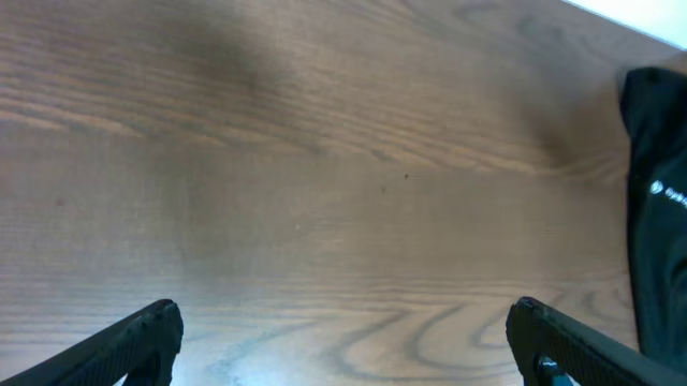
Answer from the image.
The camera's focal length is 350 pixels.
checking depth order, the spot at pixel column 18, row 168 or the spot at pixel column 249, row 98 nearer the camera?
the spot at pixel column 18, row 168

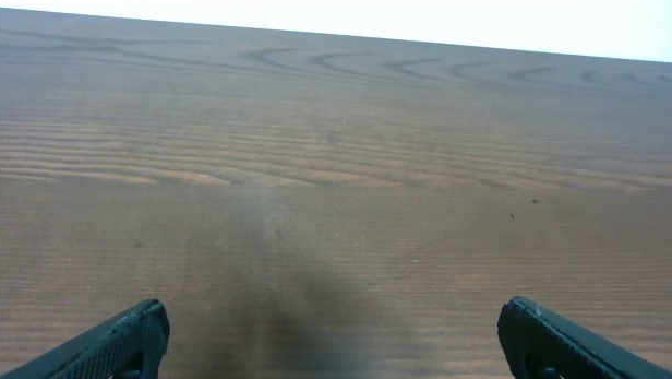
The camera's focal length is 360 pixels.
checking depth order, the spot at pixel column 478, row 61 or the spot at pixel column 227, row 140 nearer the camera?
the spot at pixel column 227, row 140

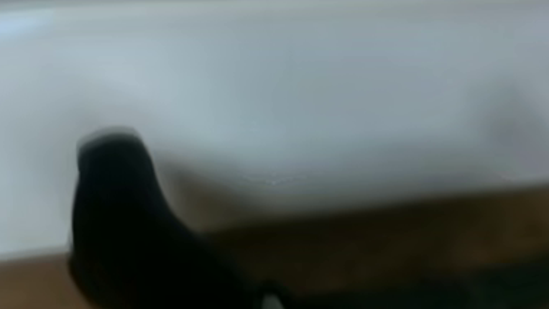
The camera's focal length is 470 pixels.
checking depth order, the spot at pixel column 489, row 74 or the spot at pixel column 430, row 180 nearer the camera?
the spot at pixel column 489, row 74

